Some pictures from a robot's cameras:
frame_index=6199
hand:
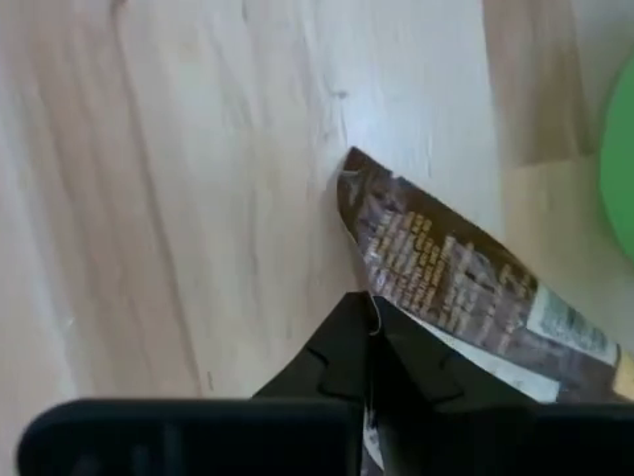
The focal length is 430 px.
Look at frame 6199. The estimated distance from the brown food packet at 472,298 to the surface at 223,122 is 3.3 inches.
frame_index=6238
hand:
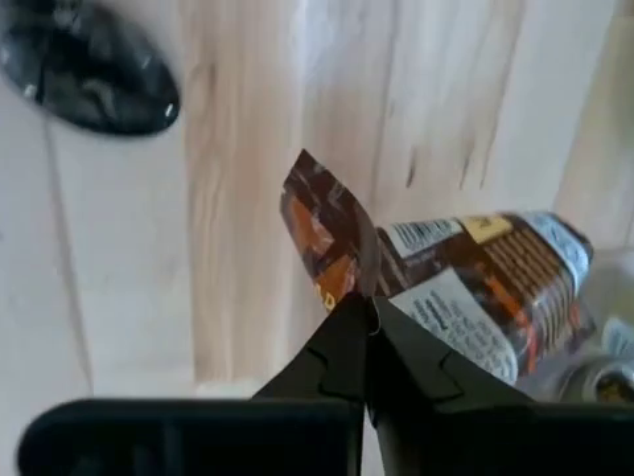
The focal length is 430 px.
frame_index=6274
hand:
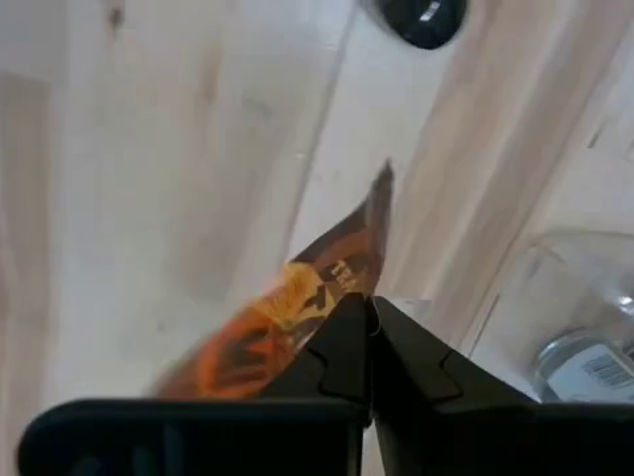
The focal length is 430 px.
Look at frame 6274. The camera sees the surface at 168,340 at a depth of 8.0 inches.
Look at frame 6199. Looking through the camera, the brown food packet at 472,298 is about 4.8 inches away.
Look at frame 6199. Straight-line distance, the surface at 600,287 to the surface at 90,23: 6.5 inches.
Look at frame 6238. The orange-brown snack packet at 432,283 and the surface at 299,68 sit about 3.6 inches from each other.
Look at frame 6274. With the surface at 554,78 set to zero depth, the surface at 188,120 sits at -1.1 inches.
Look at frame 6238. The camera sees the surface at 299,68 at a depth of 6.2 inches.
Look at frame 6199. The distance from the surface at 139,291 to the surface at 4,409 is 2.0 inches.
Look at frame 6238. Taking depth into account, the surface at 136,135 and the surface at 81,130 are 0.7 inches apart.
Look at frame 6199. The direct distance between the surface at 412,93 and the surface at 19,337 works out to 5.1 inches.
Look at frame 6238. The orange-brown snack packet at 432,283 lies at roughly 4.9 inches from the camera.
